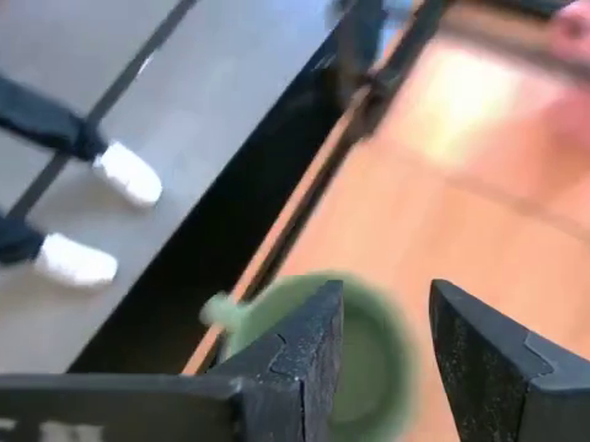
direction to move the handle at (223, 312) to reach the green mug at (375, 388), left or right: right
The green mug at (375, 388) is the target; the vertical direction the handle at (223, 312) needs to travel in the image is down.
